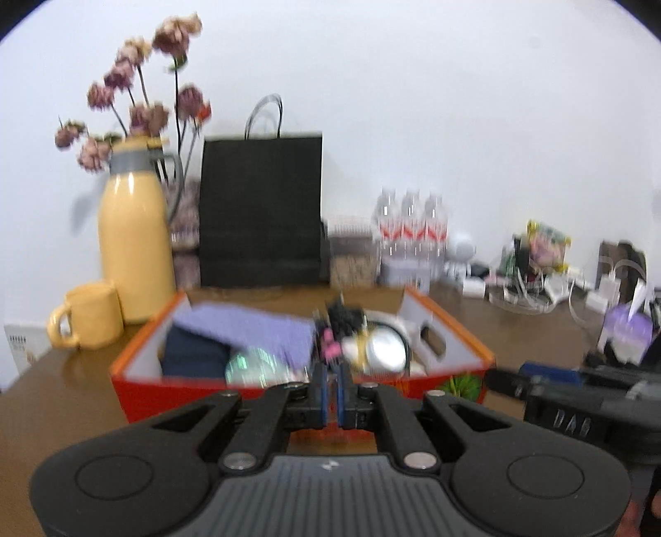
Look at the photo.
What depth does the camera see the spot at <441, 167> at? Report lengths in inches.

About 27.3 in

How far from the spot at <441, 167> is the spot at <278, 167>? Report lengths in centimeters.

About 41.2 cm

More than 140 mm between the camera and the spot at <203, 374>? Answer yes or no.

Yes

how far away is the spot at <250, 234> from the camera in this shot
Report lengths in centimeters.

About 59.5 cm

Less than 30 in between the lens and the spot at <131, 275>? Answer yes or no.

Yes

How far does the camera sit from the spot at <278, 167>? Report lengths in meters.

About 0.561 m

